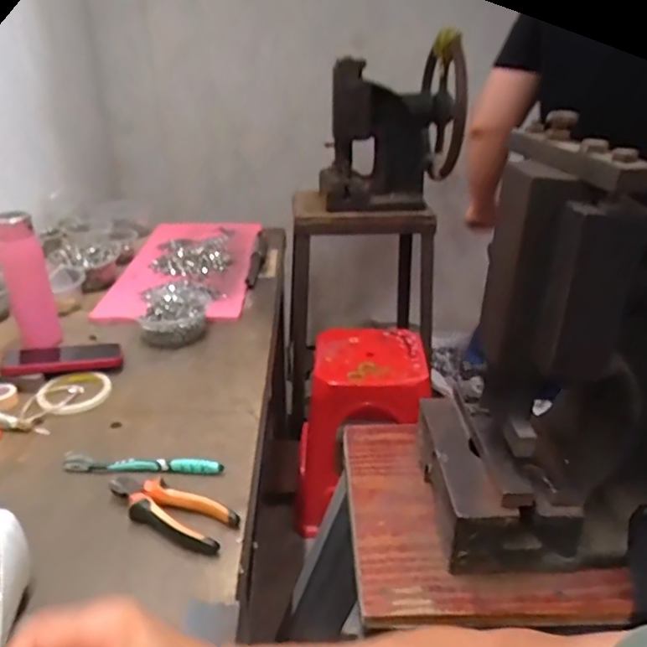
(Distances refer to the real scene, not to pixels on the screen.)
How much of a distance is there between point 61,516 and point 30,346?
0.41 m

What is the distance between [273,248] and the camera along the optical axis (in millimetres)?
1336

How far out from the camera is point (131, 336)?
949 mm

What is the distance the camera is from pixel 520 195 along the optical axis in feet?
1.60

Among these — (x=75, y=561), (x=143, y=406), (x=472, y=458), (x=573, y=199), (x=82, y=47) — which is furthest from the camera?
(x=82, y=47)

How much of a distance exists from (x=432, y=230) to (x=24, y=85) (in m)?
1.17

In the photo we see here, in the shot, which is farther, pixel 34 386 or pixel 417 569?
pixel 34 386

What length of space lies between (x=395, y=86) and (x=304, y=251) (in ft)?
2.72

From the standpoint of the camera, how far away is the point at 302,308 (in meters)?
1.79

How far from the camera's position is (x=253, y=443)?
0.72 metres

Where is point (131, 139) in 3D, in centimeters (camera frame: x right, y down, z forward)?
(-68.7, -65.7, 199.7)

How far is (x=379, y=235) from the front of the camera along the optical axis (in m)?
1.79

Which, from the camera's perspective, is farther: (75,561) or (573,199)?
(75,561)

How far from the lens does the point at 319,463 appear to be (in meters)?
1.41

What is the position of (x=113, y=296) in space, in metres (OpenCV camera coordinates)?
(-0.415, -0.054, 1.107)

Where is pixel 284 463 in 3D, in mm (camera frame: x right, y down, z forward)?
(-111, 398, 1587)

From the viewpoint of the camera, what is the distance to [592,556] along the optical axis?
1.888 feet

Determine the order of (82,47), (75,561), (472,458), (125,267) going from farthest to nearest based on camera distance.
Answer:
(82,47), (125,267), (472,458), (75,561)

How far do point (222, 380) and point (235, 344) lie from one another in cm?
11.9

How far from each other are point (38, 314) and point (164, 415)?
0.32 metres

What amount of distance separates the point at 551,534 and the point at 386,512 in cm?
18.0

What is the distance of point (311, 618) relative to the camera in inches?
37.78

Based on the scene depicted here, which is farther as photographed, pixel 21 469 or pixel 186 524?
pixel 21 469
